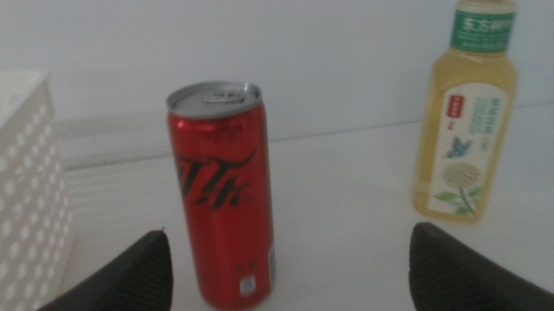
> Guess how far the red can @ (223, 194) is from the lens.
The camera is 21.3 cm from the red can @ (223, 194).
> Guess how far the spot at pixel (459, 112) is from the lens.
The camera is 30.1 cm from the spot at pixel (459, 112).
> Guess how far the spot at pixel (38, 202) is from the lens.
The camera is 26.8 cm from the spot at pixel (38, 202).
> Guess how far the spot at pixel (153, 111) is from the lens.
The camera is 45.3 cm from the spot at pixel (153, 111).
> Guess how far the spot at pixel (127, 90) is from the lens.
The camera is 43.5 cm from the spot at pixel (127, 90).
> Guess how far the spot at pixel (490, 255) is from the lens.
The camera is 32.0 cm from the spot at pixel (490, 255).
